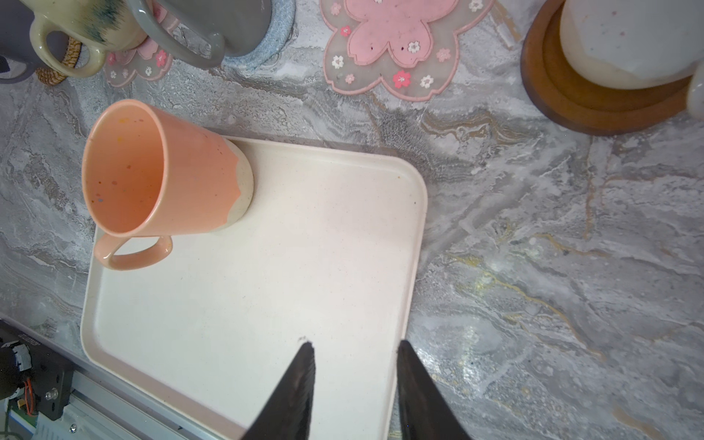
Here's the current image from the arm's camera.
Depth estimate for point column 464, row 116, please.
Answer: 0.199 m
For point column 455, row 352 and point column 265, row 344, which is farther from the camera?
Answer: Point column 265, row 344
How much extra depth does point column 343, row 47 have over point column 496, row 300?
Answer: 0.043 m
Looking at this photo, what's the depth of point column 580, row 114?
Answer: 0.168 m
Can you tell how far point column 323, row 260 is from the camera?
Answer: 0.227 m
